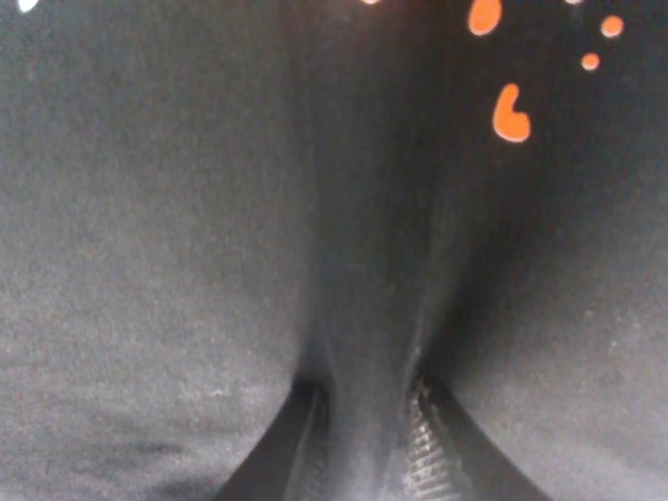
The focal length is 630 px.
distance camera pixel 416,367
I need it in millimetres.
123 millimetres
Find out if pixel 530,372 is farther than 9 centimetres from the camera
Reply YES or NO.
YES
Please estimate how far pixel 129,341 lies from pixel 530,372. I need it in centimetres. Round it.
8 centimetres
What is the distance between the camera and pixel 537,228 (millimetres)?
110 millimetres
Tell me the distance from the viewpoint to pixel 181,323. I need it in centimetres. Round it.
12 centimetres
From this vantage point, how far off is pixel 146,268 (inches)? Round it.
5 inches
